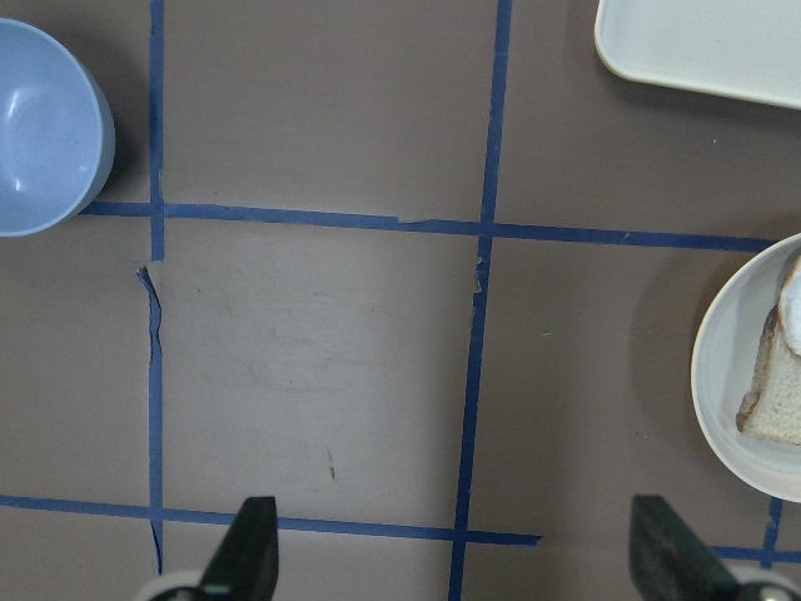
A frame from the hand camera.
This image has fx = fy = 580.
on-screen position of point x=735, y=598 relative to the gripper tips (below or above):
Below
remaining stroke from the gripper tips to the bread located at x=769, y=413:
253 mm
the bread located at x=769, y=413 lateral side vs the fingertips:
Right
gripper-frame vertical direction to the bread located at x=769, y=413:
Down
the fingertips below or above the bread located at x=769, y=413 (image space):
Below
